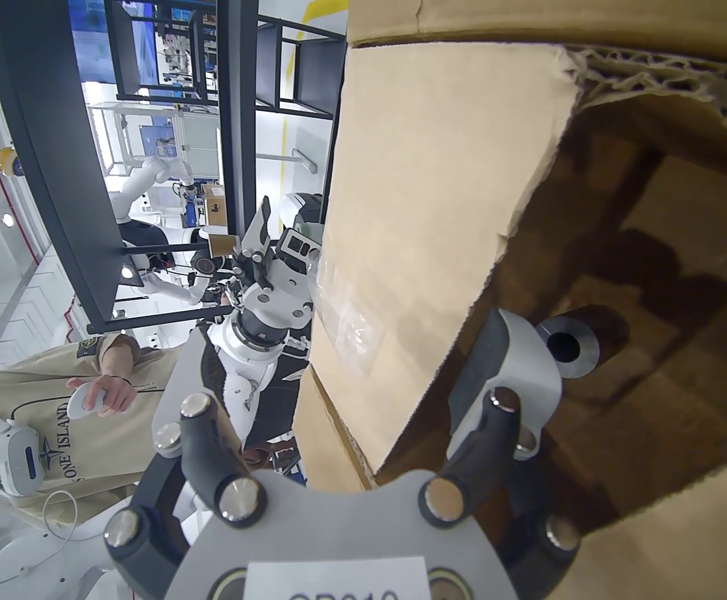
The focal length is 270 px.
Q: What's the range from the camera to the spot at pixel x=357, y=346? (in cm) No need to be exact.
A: About 17 cm from the camera.
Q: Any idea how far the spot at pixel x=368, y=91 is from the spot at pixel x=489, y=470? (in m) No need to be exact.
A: About 0.14 m.
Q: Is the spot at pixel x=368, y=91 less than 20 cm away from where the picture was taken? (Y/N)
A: Y
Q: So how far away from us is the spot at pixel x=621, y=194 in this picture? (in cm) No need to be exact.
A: 16 cm.
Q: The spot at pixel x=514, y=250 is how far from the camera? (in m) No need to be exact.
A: About 0.22 m from the camera.
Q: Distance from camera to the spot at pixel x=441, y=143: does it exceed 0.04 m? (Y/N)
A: Y
